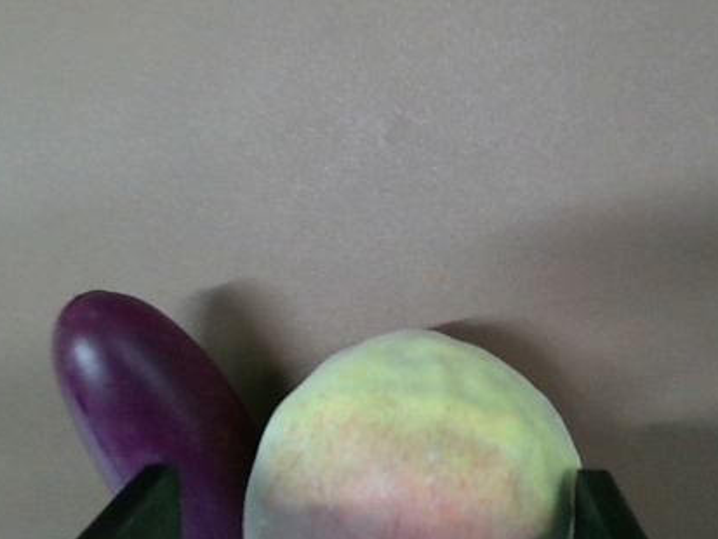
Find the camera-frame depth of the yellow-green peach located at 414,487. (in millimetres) 131 millimeters.
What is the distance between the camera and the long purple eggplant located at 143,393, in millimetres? 169 millimeters.
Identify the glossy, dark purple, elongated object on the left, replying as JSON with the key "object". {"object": "eggplant"}
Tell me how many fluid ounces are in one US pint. One US pint contains 16 US fluid ounces.
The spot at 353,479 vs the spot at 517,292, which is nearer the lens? The spot at 353,479.
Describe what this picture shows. A purple eggplant and a rounded yellow-green and pink fruit that looks like a peach sit on a plain grayish-brown surface, with dark gripper tips at the bottom edge.
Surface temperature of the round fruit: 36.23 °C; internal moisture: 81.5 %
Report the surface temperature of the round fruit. 36.23 °C
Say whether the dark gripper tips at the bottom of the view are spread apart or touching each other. The gripper tips are spread apart.
